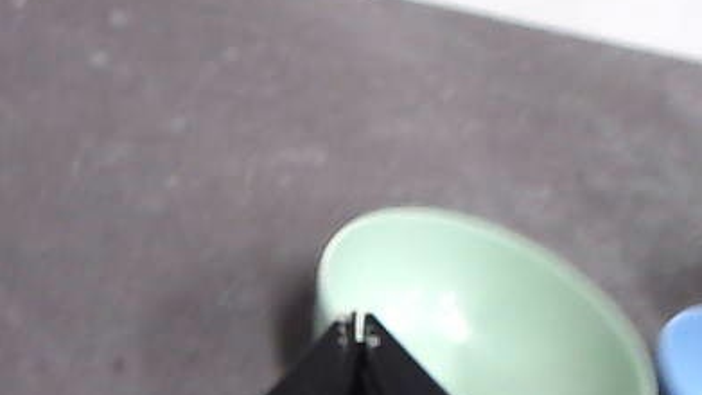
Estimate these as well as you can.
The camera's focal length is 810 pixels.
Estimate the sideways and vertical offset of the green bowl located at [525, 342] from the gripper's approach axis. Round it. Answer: 8 centimeters to the right and 13 centimeters down
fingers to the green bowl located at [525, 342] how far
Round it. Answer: approximately 25 centimeters
